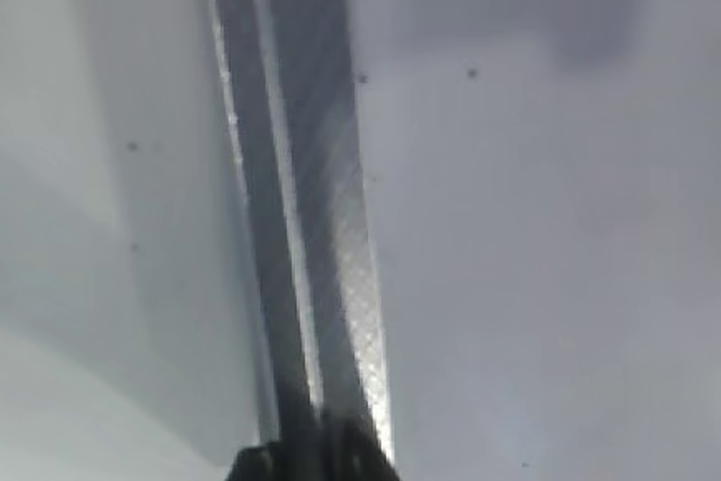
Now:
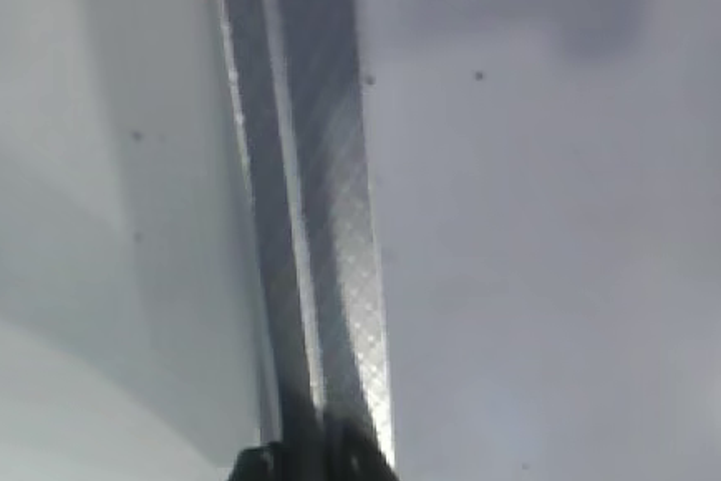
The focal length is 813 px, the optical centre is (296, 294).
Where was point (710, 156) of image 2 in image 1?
[720, 163]
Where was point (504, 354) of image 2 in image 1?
[516, 360]
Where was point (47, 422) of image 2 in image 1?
[62, 429]
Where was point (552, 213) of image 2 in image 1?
[563, 220]
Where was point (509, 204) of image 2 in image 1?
[520, 212]
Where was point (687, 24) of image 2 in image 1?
[696, 31]
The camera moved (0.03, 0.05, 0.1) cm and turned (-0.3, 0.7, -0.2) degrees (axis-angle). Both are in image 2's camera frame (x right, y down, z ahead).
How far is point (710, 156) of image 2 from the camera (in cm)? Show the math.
Same point in image 1: (720, 163)
Lens distortion: small
With the camera's turn undone = (720, 163) rotated by (0.3, -0.7, 0.2) degrees = (708, 161)
Parallax in y = 161 - 156 = 5 px, too small to triangulate
Depth by eye ≈ 12.2 cm
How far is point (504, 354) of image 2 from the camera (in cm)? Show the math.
Same point in image 1: (516, 360)
Lens distortion: small
With the camera's turn undone = (516, 360) rotated by (0.3, -0.7, 0.2) degrees = (505, 356)
Parallax in y = 356 - 354 = 2 px, too small to triangulate
Depth by eye ≈ 13.1 cm
